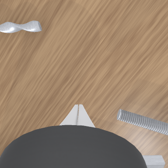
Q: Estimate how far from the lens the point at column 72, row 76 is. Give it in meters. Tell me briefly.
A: Close to 0.163 m.
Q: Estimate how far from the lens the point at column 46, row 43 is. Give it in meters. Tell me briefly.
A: Close to 0.159 m.
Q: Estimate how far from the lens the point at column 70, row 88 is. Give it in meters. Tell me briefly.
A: Close to 0.166 m.
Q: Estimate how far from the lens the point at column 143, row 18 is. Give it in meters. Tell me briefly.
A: Close to 0.142 m.
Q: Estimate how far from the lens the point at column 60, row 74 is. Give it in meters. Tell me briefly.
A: Close to 0.164 m.
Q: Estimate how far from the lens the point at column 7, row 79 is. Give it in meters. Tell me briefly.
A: Close to 0.173 m.
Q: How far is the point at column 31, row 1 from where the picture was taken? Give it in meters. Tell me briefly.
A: Somewhere near 0.152 m.
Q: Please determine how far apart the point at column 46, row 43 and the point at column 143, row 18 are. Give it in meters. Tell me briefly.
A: I get 0.099 m.
